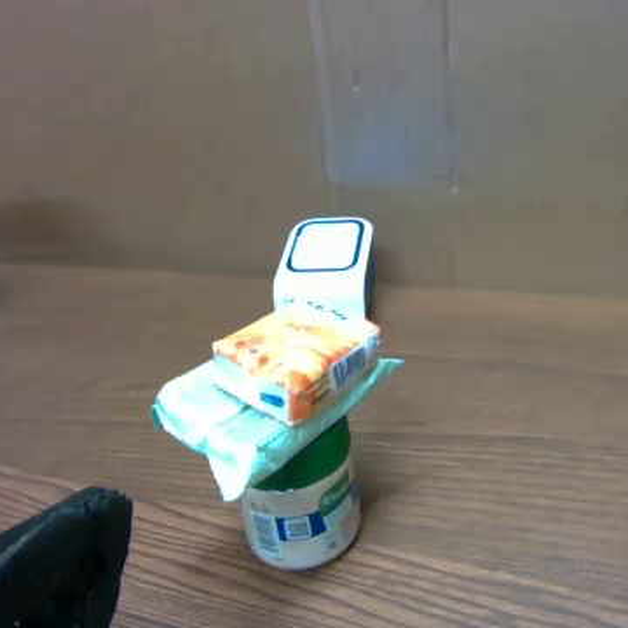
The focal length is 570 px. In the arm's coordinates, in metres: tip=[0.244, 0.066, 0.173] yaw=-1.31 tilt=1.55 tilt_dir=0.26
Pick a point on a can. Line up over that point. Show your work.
Can: at (302, 503)
Spot straight below the gripper: below the image
Gap right in the image ≈ -0.060 m
Gap up in the image ≈ 0.146 m
Image right, in the arm's axes = (cos(yaw), sin(yaw)) = (cos(-1.31), sin(-1.31)) = (0.258, -0.966)
Image up, in the arm's axes = (-sin(yaw), cos(yaw)) = (0.966, 0.258)
Move = gap right × image right + gap up × image up = -0.060 × (0.258, -0.966) + 0.146 × (0.966, 0.258) = (0.126, 0.096) m
Target = tip + move = (0.244, 0.066) + (0.126, 0.096) = (0.370, 0.162) m
Length of the move = √(0.126² + 0.096²) = 0.158 m
Lined up before the move (within 0.02 m)? 0.158 ≥ 0.02, so no
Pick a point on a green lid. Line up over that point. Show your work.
Green lid: at (321, 456)
Spot straight below the gripper: below the image
Gap right in the image ≈ -0.049 m
Gap up in the image ≈ 0.157 m
Image right, in the arm's axes = (cos(yaw), sin(yaw)) = (cos(-1.31), sin(-1.31)) = (0.258, -0.966)
Image up, in the arm's axes = (-sin(yaw), cos(yaw)) = (0.966, 0.258)
Move = gap right × image right + gap up × image up = -0.049 × (0.258, -0.966) + 0.157 × (0.966, 0.258) = (0.139, 0.088) m
Target = tip + move = (0.244, 0.066) + (0.139, 0.088) = (0.383, 0.154) m
Length of the move = √(0.139² + 0.088²) = 0.165 m
Lined up before the move (within 0.02 m)? 0.165 ≥ 0.02, so no
